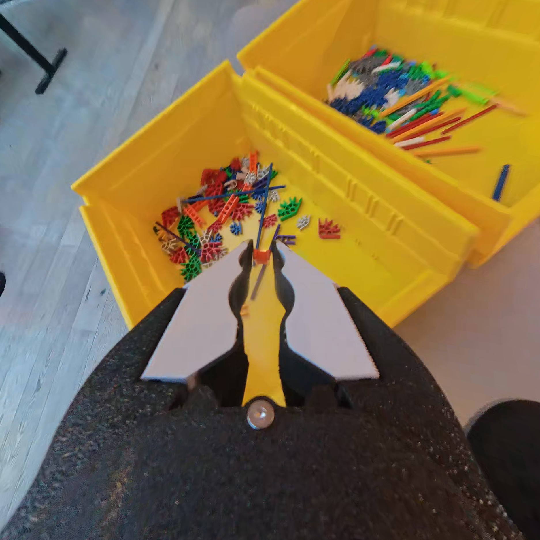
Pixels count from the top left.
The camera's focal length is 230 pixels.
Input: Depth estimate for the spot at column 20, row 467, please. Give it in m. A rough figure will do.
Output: approx. 1.03 meters
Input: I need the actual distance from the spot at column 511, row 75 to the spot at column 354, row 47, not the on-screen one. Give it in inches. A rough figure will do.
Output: approx. 7 inches
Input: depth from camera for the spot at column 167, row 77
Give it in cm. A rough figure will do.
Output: approx. 165 centimeters
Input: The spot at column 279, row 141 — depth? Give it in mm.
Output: approx. 252 millimeters
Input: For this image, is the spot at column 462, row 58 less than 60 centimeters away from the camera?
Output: yes
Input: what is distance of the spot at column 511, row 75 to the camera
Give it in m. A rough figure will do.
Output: approx. 0.24 meters
